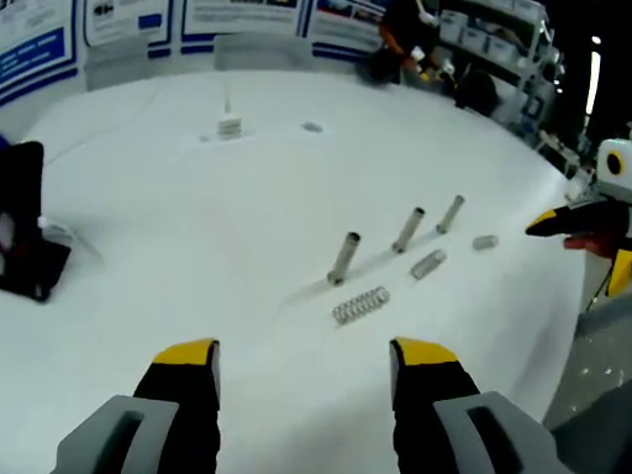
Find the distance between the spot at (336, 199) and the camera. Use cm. 33.3 cm
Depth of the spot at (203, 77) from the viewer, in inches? 27.1 in
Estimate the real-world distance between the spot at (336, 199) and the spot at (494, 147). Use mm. 848 mm
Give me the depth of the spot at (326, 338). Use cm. 20.1 cm
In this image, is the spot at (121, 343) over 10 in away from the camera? no
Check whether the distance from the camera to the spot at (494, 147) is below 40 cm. no
